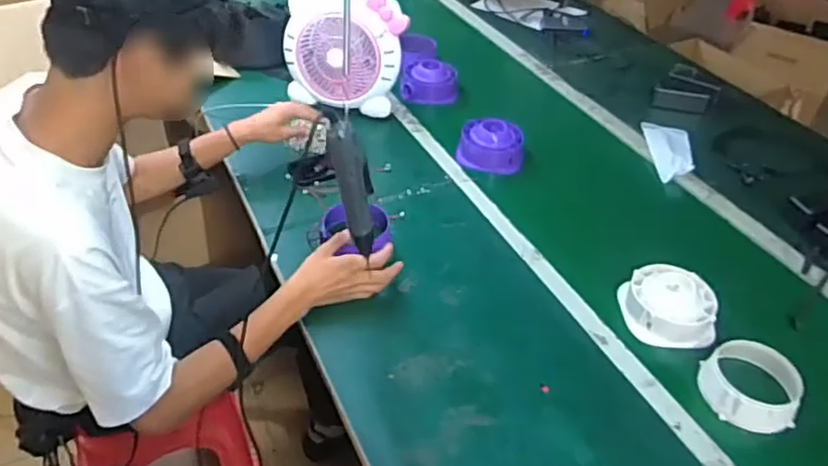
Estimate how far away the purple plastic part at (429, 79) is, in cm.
155.4
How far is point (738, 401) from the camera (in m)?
0.876
